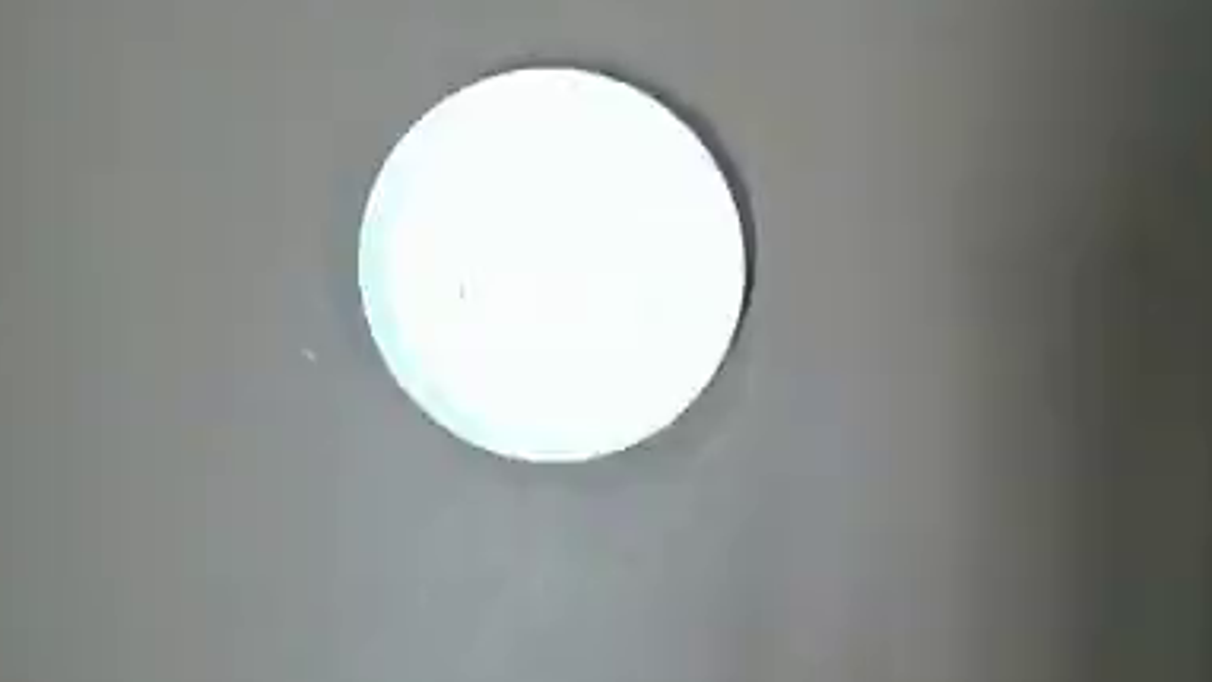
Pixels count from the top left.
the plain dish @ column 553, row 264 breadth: 7.4 in
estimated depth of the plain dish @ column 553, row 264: 23.2 in
